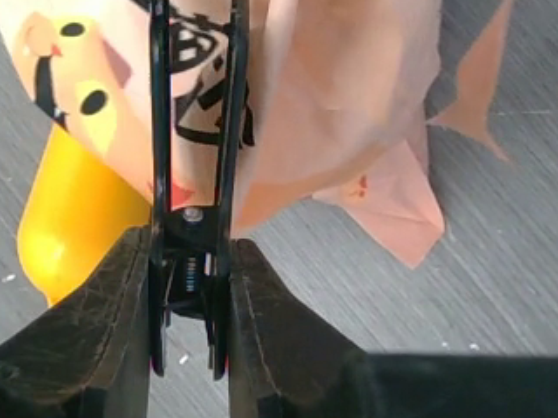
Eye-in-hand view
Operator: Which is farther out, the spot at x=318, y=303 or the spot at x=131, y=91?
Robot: the spot at x=318, y=303
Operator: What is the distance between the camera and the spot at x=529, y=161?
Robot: 0.299 m
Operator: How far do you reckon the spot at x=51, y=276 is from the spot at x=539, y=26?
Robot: 0.236 m
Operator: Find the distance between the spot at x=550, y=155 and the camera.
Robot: 0.297 m
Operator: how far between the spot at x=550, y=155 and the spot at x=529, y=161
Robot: 0.008 m
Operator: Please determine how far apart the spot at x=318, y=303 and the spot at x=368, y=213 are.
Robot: 0.051 m
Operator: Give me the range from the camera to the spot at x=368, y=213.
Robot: 0.311 m
